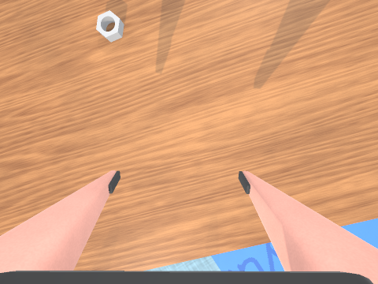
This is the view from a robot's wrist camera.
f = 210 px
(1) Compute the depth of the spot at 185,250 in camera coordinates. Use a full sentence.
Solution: The spot at 185,250 is at a depth of 7.4 in.
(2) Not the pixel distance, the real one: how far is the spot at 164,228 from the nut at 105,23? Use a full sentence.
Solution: In the real scene, the spot at 164,228 and the nut at 105,23 are separated by 7.4 in, point to point.
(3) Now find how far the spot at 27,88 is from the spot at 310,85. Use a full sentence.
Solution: The straight-line distance between the spot at 310,85 and the spot at 27,88 is 9.9 in.
